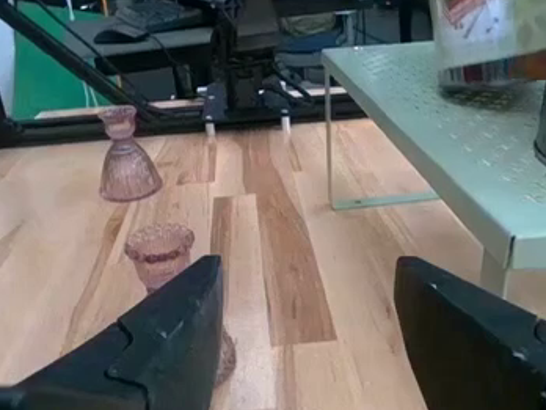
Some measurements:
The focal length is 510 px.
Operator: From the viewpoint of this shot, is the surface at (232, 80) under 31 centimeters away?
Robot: no
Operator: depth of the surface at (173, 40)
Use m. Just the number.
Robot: 1.103
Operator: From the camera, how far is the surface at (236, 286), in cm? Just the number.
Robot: 39.5
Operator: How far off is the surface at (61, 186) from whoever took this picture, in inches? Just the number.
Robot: 23.4
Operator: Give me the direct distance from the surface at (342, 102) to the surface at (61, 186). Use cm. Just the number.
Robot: 40.0
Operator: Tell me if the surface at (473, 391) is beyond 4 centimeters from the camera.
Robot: yes
